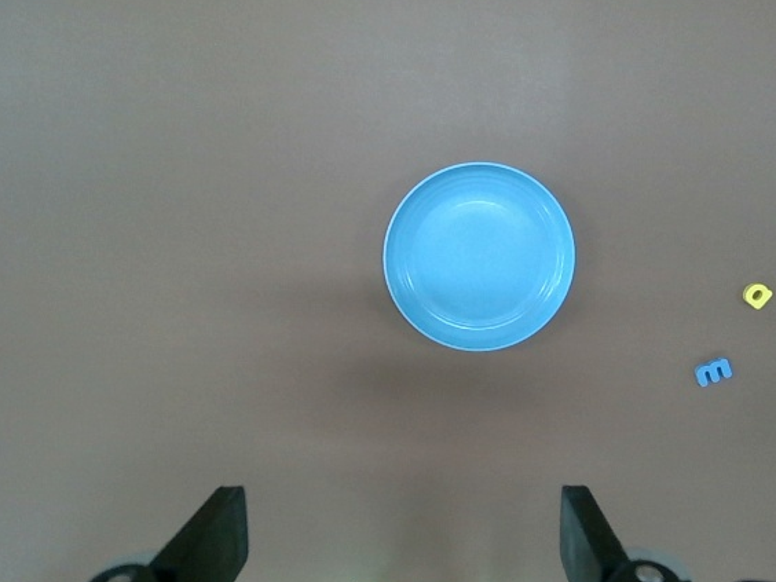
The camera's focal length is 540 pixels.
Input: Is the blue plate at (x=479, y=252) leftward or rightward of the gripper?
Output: Right
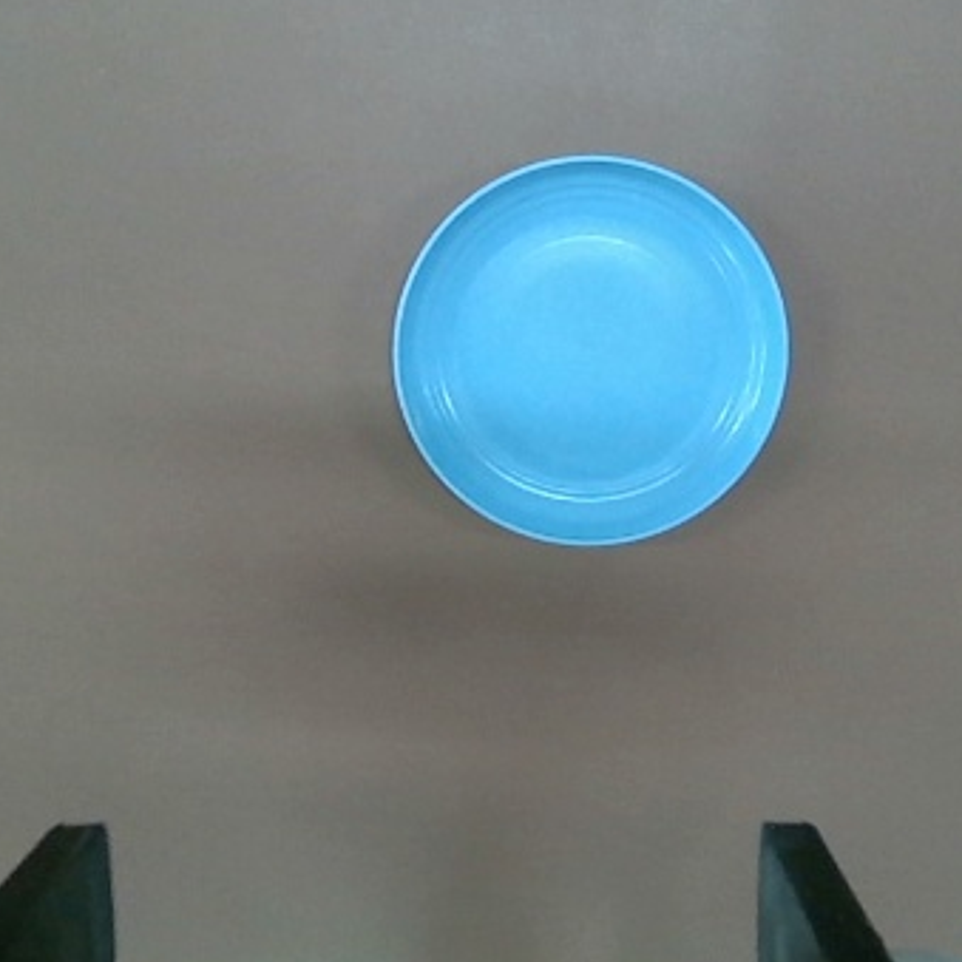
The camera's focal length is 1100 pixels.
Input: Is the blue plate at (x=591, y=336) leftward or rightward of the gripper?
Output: Right
